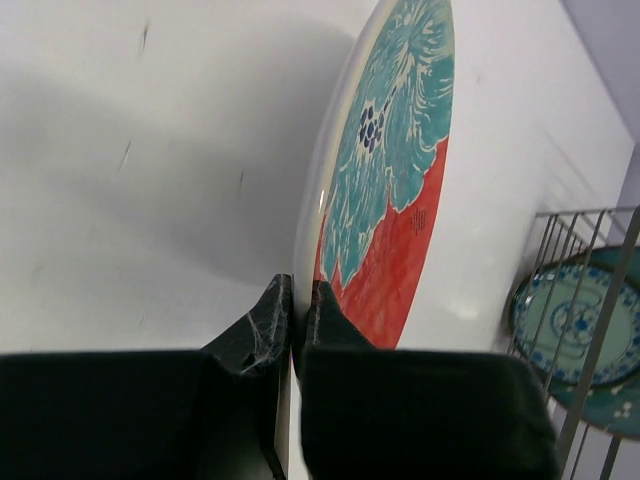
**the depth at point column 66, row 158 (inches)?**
6.9 in, roughly.

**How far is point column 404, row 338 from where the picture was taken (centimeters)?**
Somewhere near 36.5 cm.

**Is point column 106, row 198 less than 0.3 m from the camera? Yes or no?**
yes

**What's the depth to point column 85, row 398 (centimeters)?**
The depth is 3.1 cm.

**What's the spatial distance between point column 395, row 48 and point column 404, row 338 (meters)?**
Roughly 0.265 m in a straight line.

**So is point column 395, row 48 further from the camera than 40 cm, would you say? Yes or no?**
no

